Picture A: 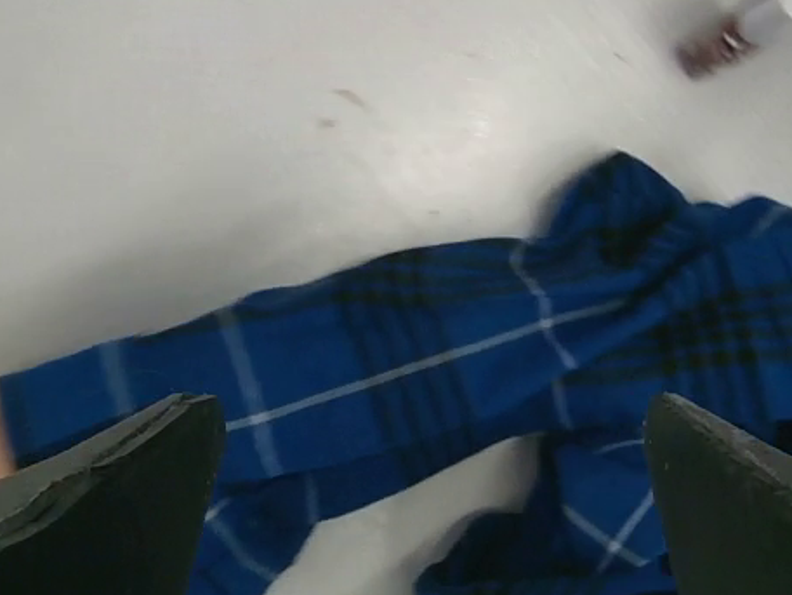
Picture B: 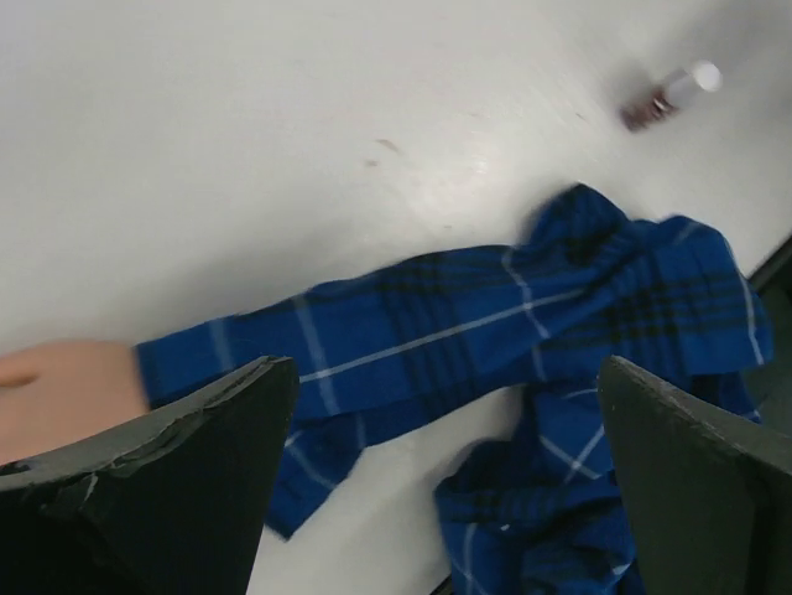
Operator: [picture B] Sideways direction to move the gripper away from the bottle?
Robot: Left.
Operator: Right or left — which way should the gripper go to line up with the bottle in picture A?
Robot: Right.
